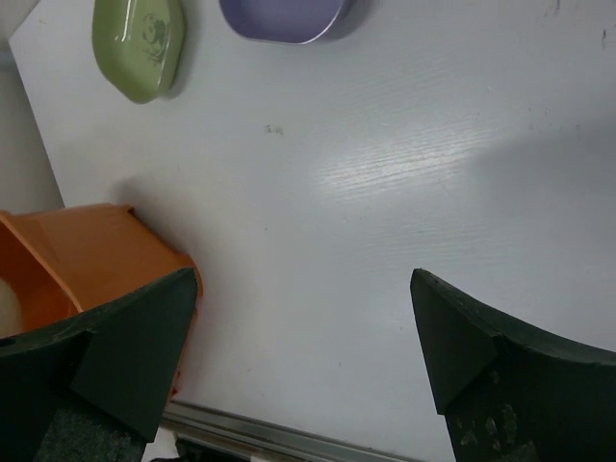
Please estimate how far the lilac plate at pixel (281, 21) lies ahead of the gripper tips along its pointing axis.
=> 29.4 cm
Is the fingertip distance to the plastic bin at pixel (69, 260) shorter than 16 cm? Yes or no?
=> no
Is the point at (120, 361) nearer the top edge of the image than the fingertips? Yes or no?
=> no
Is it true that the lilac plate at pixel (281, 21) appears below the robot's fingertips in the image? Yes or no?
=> no
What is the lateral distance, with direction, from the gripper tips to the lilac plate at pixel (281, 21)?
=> left: 2.9 cm
